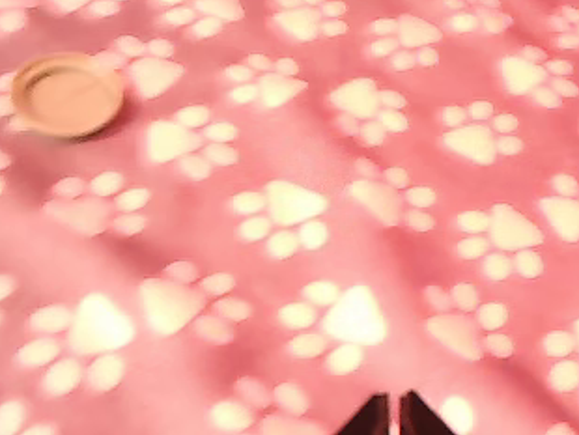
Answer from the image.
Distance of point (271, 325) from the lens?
264 millimetres.
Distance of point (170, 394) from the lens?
246 millimetres.
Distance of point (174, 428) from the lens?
240 millimetres.
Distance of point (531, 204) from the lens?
303 millimetres.
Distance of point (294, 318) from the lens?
266 millimetres.
